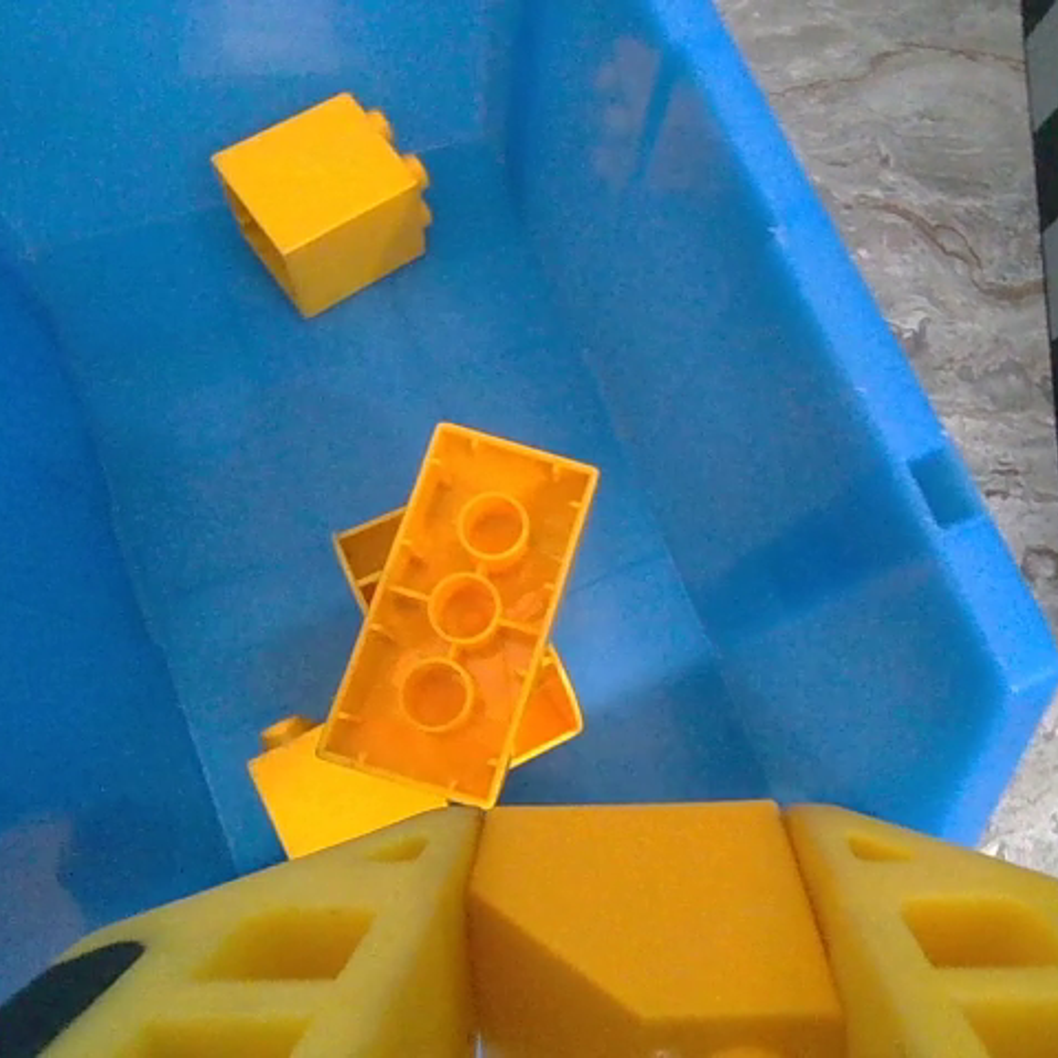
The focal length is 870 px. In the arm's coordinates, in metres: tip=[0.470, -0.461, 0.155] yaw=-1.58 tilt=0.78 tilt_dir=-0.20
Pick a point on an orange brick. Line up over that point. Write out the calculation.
Orange brick: pixel (644, 948)
Spot straight below the gripper: (633, 855)
Offset right in the picture ≈ -0.003 m
Offset up in the picture ≈ -0.006 m
Picture right, in the arm's axes = (cos(yaw), sin(yaw)) = (cos(-1.58), sin(-1.58)) = (-0.009, -1.000)
Picture up, in the arm's axes = (-sin(yaw), cos(yaw)) = (1.000, -0.009)
Move = offset right × picture right + offset up × picture up = -0.003 × (-0.009, -1.000) + (-0.006) × (1.000, -0.009) = (-0.006, 0.003) m
New position = tip + move = (0.470, -0.461) + (-0.006, 0.003) = (0.464, -0.458) m
Distance to move = √((-0.006)² + 0.003²) = 0.007 m
Lined up already (within 0.02 m)? 0.007 < 0.02, so yes
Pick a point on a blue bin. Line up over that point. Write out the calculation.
Blue bin: pixel (787, 508)
Spot straight below the gripper: (633, 855)
Offset right in the picture ≈ 0.038 m
Offset up in the picture ≈ 0.058 m
Picture right, in the arm's axes = (cos(yaw), sin(yaw)) = (cos(-1.58), sin(-1.58)) = (-0.009, -1.000)
Picture up, in the arm's axes = (-sin(yaw), cos(yaw)) = (1.000, -0.009)
Move = offset right × picture right + offset up × picture up = 0.038 × (-0.009, -1.000) + 0.058 × (1.000, -0.009) = (0.058, -0.039) m
New position = tip + move = (0.470, -0.461) + (0.058, -0.039) = (0.528, -0.500) m
Distance to move = √(0.058² + (-0.039)²) = 0.070 m
Lined up already (within 0.02 m)? 0.070 ≥ 0.02, so no
